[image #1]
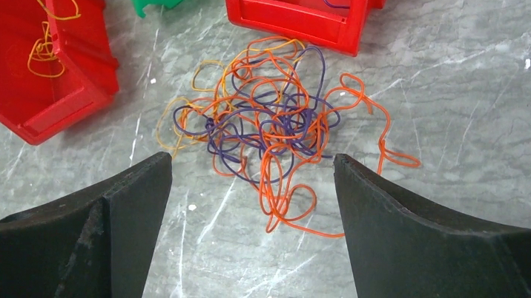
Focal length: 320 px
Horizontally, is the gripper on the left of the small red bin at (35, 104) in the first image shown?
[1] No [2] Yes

1

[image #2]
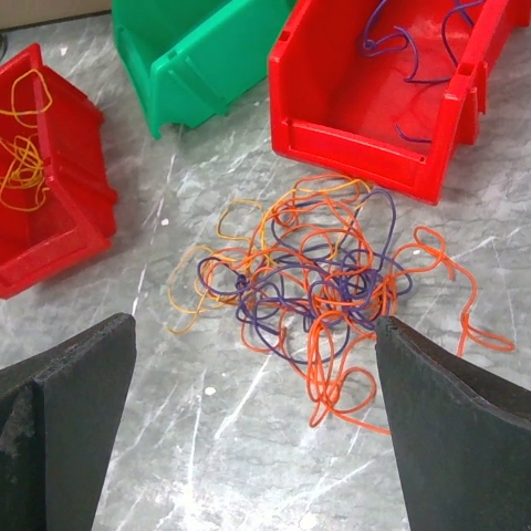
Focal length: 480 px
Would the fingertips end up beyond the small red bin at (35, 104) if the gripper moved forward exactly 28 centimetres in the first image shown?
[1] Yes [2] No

1

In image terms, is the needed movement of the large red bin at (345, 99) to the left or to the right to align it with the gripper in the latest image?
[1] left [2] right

1

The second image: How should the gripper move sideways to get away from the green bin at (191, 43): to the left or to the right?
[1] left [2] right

2

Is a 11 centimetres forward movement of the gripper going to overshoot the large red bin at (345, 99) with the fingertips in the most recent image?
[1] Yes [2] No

2

